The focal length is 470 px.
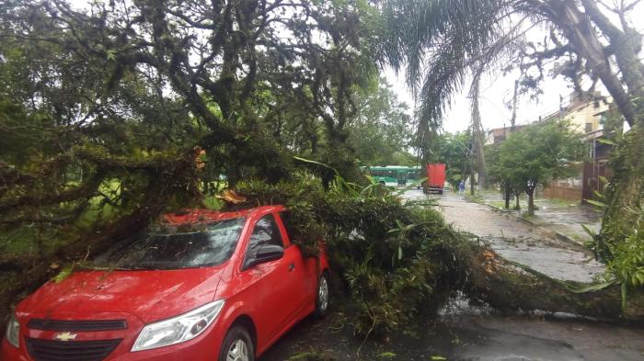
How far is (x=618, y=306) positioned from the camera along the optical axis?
5.38 meters

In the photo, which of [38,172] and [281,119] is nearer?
[38,172]

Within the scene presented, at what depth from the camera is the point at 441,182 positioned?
146ft

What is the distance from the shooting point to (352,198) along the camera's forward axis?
20.2 feet

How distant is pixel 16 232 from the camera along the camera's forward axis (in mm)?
4711

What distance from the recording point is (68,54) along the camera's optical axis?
11141 mm

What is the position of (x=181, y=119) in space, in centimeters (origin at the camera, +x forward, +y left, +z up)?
(1130, 335, 145)

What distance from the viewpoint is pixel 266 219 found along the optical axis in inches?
194

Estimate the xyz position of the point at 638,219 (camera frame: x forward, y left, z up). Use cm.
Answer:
(553, -369, -45)

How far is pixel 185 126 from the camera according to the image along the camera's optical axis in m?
10.8

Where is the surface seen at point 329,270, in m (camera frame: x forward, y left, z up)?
(6.12, -0.10, -1.17)

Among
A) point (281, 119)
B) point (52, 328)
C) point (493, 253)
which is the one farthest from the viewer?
point (281, 119)

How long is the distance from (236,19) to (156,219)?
646 cm

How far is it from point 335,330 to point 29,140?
6053mm

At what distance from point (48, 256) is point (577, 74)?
12.1 metres

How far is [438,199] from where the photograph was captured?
6441 mm

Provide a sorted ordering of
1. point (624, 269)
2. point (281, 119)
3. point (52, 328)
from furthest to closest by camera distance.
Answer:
point (281, 119) > point (624, 269) > point (52, 328)

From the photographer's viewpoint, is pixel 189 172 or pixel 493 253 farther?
pixel 493 253

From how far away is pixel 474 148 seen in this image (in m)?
18.1

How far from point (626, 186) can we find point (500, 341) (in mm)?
2750

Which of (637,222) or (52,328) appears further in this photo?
(637,222)

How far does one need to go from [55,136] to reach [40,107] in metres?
5.82

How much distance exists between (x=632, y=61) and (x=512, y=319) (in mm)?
5760
